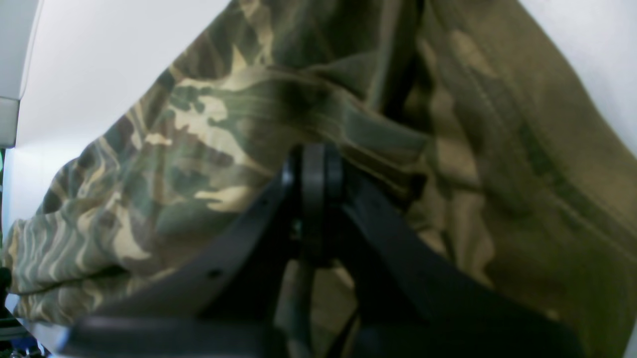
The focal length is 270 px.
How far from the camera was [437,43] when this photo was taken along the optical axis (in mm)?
104

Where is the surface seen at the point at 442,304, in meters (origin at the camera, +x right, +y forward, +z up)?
(0.023, 0.051, -0.023)

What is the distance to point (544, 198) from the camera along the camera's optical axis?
84 millimetres

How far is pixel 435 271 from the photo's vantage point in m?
0.059

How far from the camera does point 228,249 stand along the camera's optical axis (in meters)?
0.066

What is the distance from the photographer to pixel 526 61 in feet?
0.296

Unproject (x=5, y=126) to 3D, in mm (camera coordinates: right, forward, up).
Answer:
(-619, 524, 104)

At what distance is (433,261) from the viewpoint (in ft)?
0.200

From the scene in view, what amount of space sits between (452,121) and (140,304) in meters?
0.104

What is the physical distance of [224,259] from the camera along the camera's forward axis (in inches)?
2.47

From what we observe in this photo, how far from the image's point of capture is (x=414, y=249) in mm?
65

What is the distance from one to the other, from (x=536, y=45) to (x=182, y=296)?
0.125 m

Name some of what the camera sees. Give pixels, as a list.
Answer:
- shirt (200, 124)
